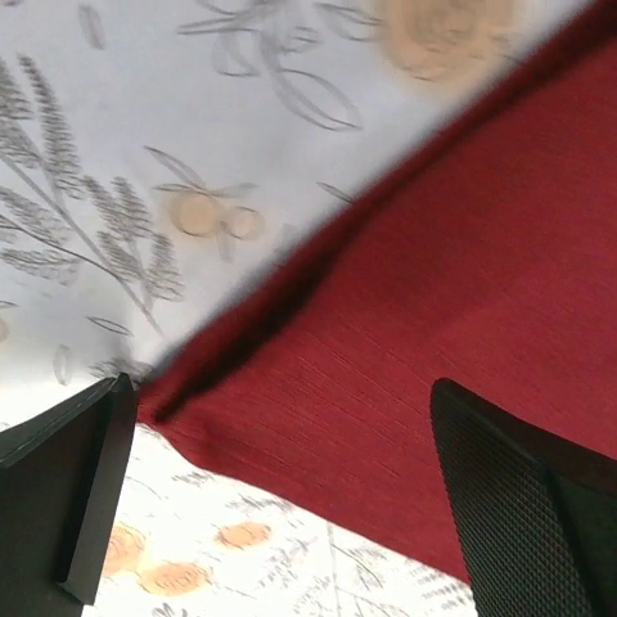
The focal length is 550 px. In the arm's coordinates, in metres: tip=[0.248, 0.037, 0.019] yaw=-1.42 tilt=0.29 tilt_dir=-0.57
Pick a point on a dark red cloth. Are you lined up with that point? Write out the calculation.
Dark red cloth: at (585, 273)
Spot straight below the gripper: (271, 356)
Gap right in the picture ≈ 0.092 m
Gap up in the picture ≈ 0.018 m
Picture right, in the arm's axes = (cos(yaw), sin(yaw)) = (cos(-1.42), sin(-1.42)) = (0.150, -0.989)
Picture up, in the arm's axes = (-sin(yaw), cos(yaw)) = (0.989, 0.150)
Move = gap right · picture right + gap up · picture up = 0.092 · (0.150, -0.989) + 0.018 · (0.989, 0.150) = (0.032, -0.088) m
Goal = tip + move = (0.248, 0.037) + (0.032, -0.088) = (0.280, -0.051) m
Length of the move = √(0.032² + (-0.088)²) = 0.094 m
Lined up (within 0.02 m)? 0.094 ≥ 0.02, so no
